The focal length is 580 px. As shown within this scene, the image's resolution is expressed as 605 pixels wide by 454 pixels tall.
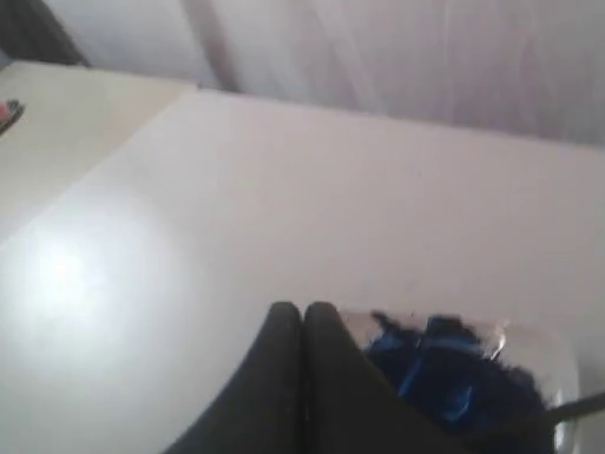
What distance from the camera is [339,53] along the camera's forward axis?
97.9cm

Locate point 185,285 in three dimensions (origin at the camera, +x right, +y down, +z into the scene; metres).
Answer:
(-0.150, 0.076, 0.752)

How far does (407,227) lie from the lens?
0.662 metres

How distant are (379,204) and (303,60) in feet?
1.541

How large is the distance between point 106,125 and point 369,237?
0.876 metres

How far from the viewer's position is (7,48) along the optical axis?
9.452 feet

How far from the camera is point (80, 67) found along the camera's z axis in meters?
2.298

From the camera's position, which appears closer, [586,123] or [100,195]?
[586,123]

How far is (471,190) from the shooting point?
0.662m

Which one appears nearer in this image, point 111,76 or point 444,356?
point 444,356

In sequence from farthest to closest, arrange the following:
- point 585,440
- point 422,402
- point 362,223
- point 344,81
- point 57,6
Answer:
1. point 57,6
2. point 344,81
3. point 362,223
4. point 422,402
5. point 585,440

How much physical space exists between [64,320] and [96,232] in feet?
0.630

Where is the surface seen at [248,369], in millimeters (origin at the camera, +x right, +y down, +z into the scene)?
(-8, 22, 92)

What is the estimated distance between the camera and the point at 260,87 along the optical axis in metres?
1.276

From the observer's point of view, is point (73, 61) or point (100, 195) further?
point (73, 61)

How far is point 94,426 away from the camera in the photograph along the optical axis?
636mm

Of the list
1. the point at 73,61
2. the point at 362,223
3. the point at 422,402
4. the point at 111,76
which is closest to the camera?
the point at 422,402

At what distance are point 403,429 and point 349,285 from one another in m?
0.562

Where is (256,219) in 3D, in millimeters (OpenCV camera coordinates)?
(-63, -10, 794)

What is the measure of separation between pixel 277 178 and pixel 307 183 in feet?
0.194

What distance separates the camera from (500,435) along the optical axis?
17.65 inches

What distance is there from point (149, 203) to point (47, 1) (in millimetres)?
1526

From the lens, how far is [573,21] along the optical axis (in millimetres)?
640
